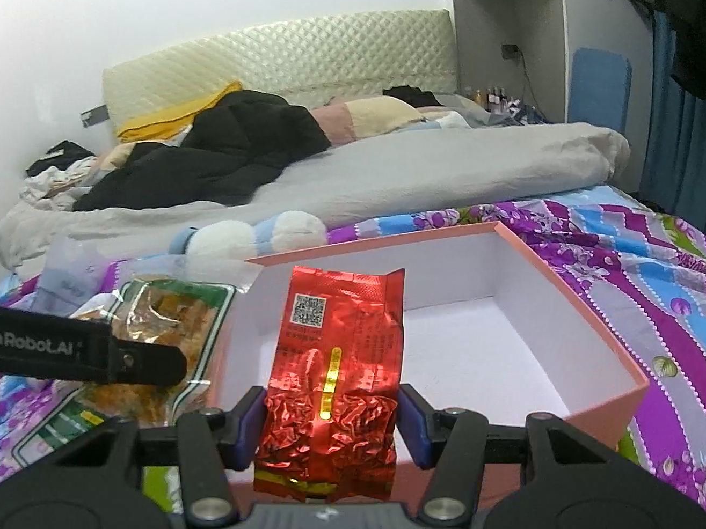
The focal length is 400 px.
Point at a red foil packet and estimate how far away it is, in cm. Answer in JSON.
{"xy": [327, 442], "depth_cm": 12.9}
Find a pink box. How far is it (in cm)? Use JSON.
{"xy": [500, 338], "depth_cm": 46.4}
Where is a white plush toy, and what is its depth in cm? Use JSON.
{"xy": [291, 229], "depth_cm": 57.1}
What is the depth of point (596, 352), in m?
0.298
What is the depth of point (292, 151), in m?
0.968
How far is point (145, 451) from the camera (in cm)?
8.2
